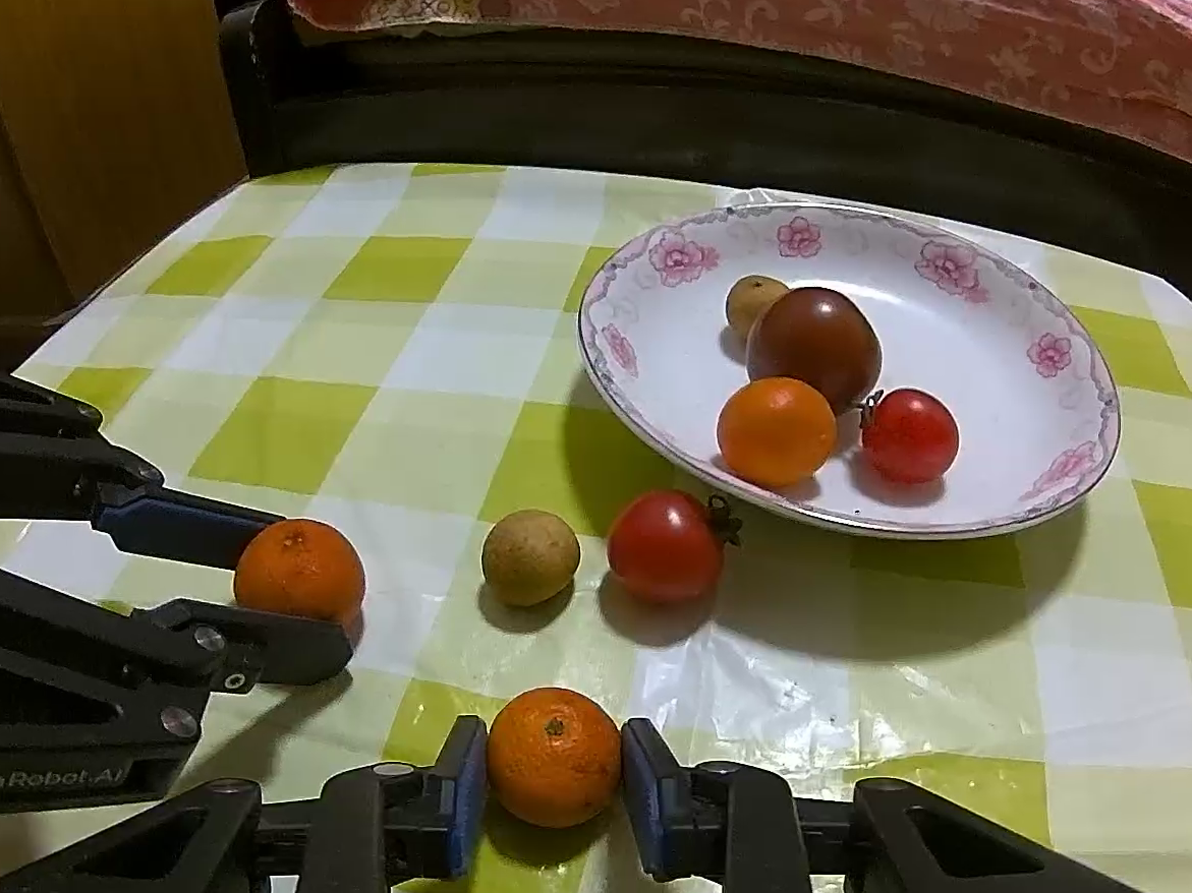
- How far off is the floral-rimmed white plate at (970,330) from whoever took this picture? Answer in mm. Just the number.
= 247
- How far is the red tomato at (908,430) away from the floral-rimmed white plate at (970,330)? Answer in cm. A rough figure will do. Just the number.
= 9
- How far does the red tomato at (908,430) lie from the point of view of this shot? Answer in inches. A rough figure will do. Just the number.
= 8
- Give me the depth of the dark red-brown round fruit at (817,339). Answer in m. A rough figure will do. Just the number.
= 0.21
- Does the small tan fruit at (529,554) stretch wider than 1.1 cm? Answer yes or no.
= yes
